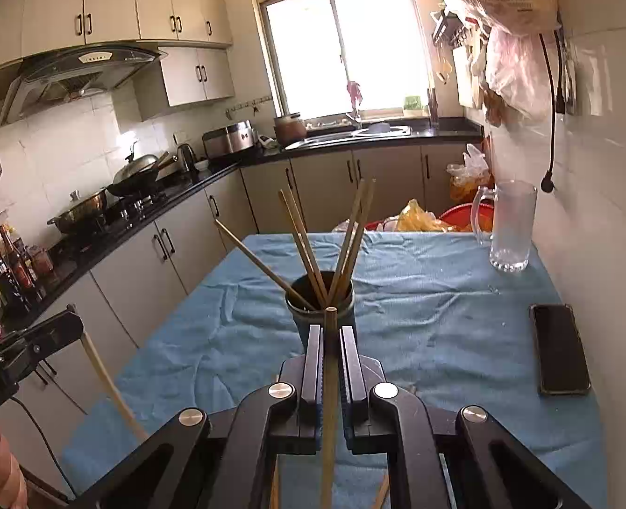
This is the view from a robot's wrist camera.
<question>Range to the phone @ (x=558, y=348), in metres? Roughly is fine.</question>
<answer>Around 0.26 metres.</answer>
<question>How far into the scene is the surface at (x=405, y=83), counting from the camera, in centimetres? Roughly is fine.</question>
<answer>Roughly 168 centimetres.</answer>
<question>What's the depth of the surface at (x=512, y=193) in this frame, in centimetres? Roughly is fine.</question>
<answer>Its depth is about 38 centimetres.</answer>
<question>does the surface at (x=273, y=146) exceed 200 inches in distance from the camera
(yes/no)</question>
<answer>no</answer>
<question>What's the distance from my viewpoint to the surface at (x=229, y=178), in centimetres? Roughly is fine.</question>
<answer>Roughly 163 centimetres.</answer>
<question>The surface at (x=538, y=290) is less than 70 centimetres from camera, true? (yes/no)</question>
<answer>yes</answer>
